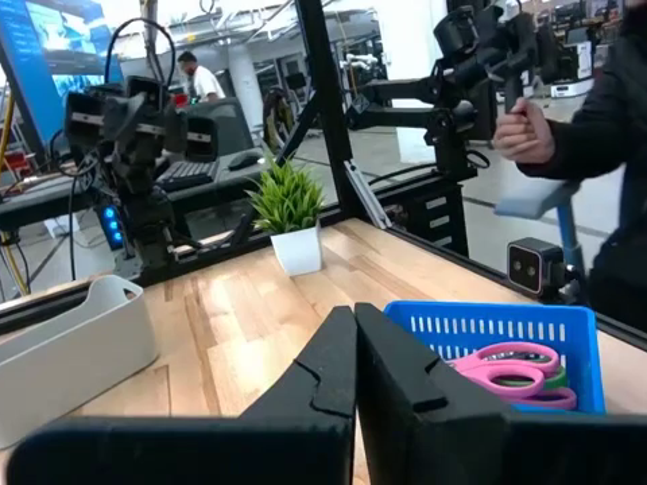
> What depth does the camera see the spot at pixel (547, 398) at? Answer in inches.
approximately 11.0 inches
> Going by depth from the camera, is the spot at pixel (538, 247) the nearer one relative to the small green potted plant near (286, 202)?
yes
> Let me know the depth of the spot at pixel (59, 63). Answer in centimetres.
approximately 111.9 centimetres
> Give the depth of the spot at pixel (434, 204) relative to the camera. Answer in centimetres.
approximately 89.0 centimetres
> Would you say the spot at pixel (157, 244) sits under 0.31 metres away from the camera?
no
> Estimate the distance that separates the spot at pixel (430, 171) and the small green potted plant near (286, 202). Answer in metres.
approximately 0.454 metres
